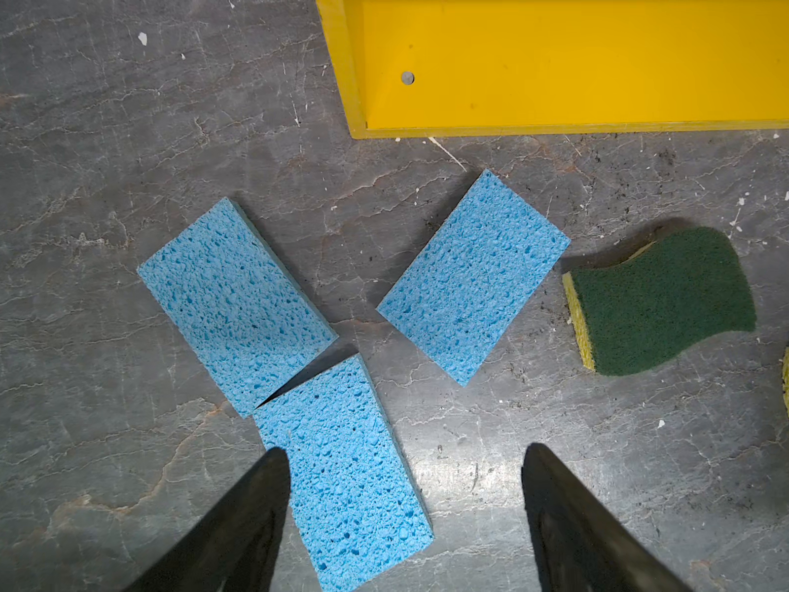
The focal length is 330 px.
Relative to my fingers, the pitted light-blue sponge at (251, 325) is on my left.
Depth-wise, along the approach, the pitted light-blue sponge at (251, 325) lies in front of the fingers by 5 inches.
Along the gripper's pointing direction, the green-topped sponge at (646, 307) lies ahead of the fingertips by 5 inches.
Aligning the TCP with the green-topped sponge at (646, 307) requires a shift to the right.
